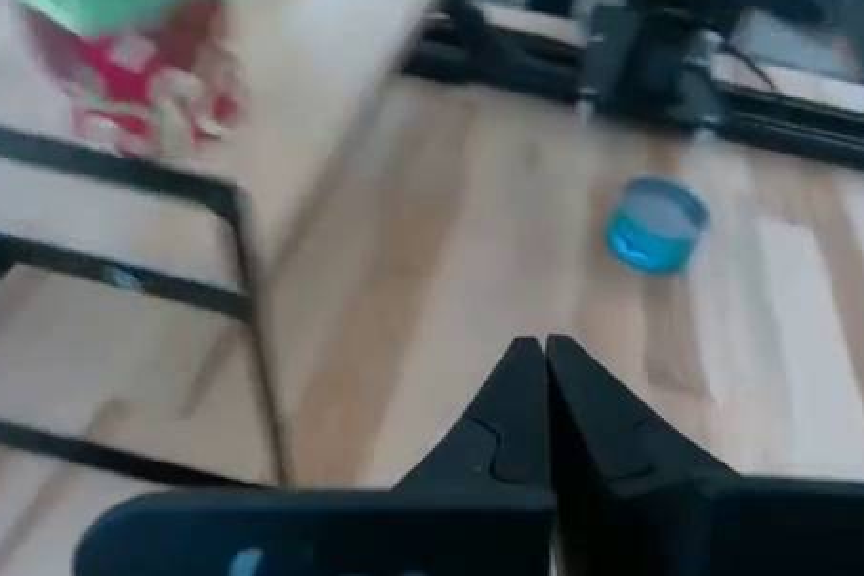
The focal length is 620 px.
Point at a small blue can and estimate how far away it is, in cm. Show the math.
Pixel: (662, 218)
Edge pixels: (619, 207), (696, 245)
Size in pixels = sqrt((696 - 619)**2 + (245 - 207)**2) = 86 px
Actual size ~ 5.5 cm
Depth = focal length * actual size / size in pixels = 620 * 5.5 / 86 = 39.7 cm
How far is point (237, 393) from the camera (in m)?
0.309
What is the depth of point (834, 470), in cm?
32.0
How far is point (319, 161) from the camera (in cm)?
21.2
